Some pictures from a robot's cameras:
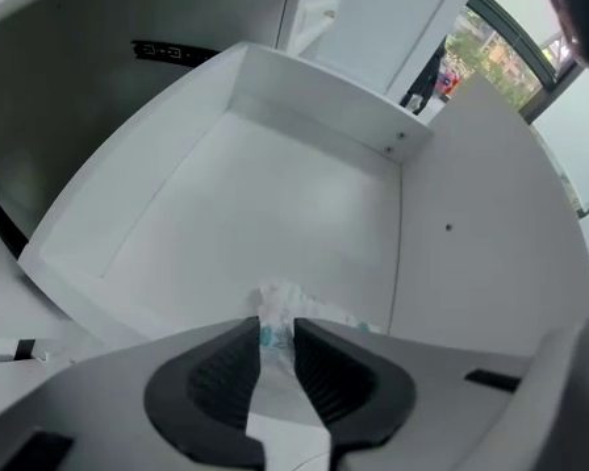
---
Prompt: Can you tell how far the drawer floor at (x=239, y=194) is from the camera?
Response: 197 mm

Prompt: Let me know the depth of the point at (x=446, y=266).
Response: 169 mm

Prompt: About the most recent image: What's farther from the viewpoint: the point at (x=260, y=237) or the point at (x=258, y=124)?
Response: the point at (x=258, y=124)

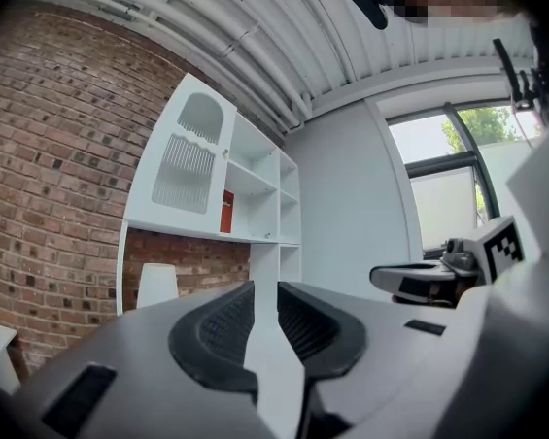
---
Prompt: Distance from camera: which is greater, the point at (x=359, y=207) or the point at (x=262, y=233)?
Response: the point at (x=359, y=207)

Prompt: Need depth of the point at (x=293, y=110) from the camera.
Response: 1490 mm

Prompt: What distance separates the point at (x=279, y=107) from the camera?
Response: 1211 mm

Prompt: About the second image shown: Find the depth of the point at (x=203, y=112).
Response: 480 mm

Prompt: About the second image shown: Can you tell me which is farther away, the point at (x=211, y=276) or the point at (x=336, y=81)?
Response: the point at (x=336, y=81)

